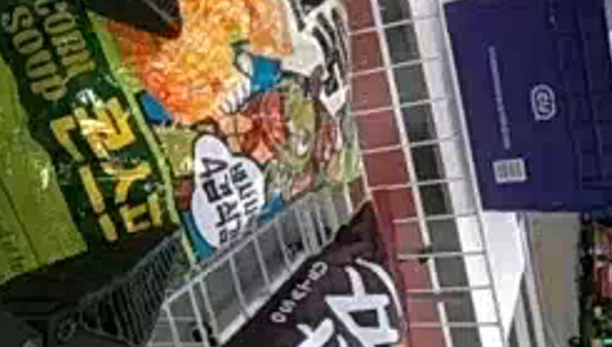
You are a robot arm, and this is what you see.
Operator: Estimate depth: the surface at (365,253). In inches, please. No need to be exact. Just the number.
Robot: 12
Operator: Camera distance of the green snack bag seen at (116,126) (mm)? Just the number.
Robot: 189
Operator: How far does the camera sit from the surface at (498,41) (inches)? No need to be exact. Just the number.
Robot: 43
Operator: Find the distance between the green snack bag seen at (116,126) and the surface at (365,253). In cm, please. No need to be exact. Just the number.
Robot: 17
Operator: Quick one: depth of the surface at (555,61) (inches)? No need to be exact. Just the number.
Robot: 41
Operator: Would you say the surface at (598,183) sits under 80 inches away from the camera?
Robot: yes
